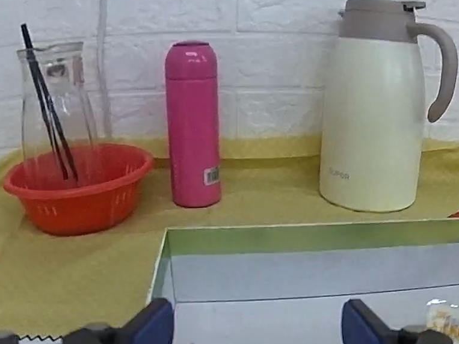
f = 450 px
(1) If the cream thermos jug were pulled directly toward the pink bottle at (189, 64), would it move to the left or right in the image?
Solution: Left.
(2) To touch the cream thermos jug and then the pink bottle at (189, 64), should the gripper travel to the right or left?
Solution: Left.
